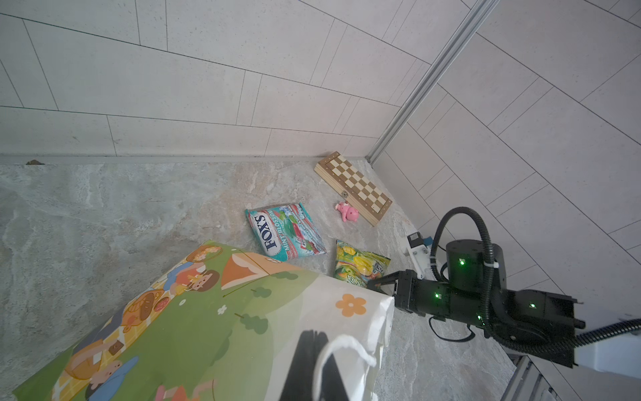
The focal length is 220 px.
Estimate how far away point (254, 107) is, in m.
0.53
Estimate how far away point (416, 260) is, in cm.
46.3
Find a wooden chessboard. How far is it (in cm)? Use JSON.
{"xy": [359, 191], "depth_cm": 67.4}
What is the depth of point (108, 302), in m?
0.31
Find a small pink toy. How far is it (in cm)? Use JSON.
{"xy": [350, 213], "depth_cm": 62.0}
